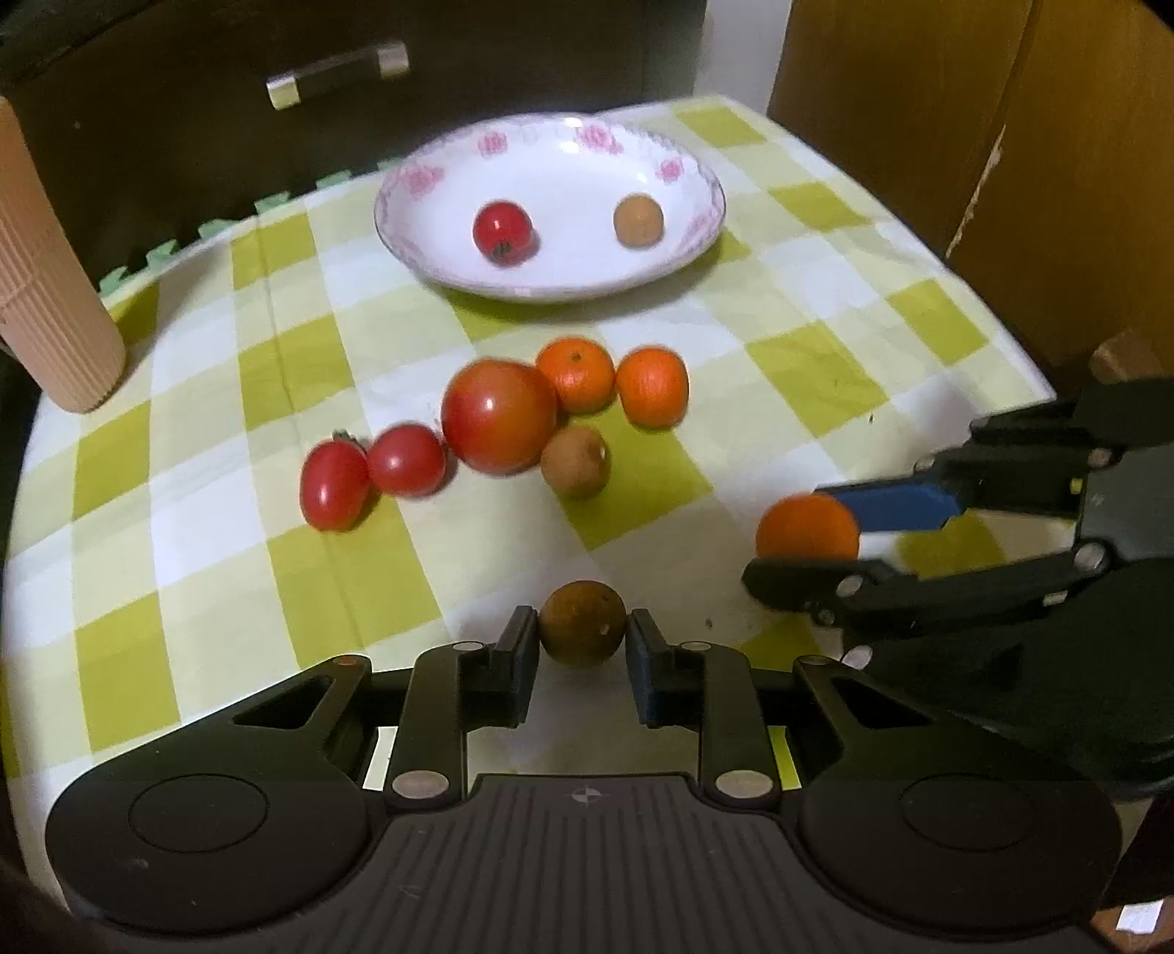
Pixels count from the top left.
distance from the flowered white plate at (569, 170) to the brown fruit at (580, 621) is roughly 11.1 inches
The red tomato at (499, 412) is roughly 1.6 inches across.
The camera's distance to the red tomato at (499, 412) comes out to 7.2 inches.
